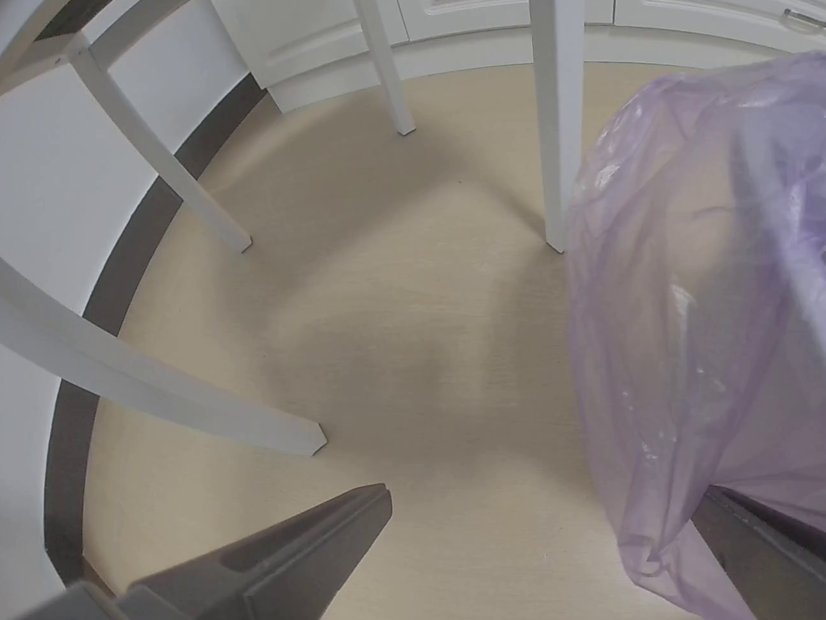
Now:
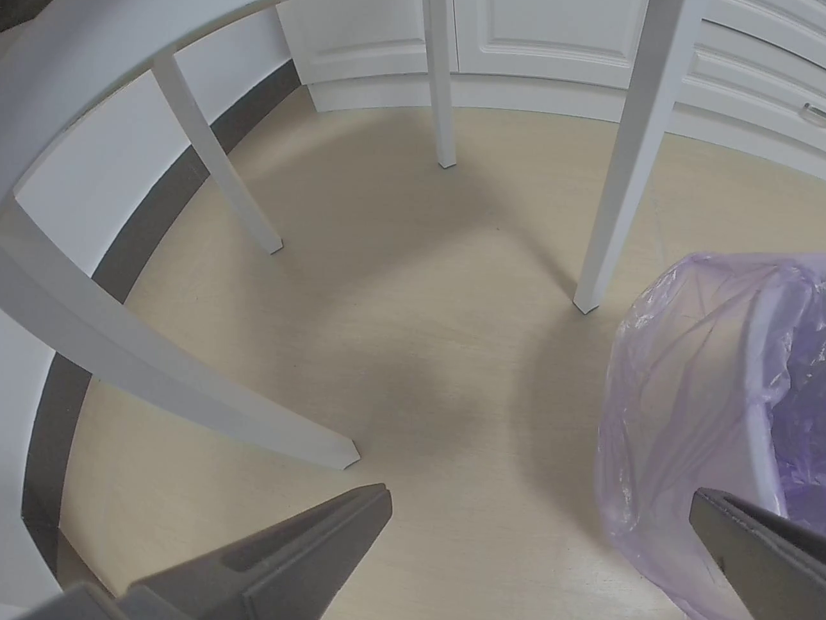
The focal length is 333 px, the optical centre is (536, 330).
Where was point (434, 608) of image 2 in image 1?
[416, 604]
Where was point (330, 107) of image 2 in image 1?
[293, 105]
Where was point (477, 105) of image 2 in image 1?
[436, 71]
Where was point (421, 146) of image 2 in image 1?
[381, 120]
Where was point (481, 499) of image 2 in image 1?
[457, 475]
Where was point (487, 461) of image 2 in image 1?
[460, 432]
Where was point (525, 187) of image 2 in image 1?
[489, 137]
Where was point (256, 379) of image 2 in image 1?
[231, 377]
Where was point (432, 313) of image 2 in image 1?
[395, 278]
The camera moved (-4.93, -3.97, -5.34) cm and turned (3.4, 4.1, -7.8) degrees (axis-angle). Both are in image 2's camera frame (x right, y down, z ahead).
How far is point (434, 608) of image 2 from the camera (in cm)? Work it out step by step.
In image 1: (416, 604)
Lens distortion: too large to triangulate
Depth by eye ≈ 25.2 cm
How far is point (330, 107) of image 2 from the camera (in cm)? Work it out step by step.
In image 1: (293, 105)
Lens distortion: too large to triangulate
Depth by eye ≈ 64.4 cm
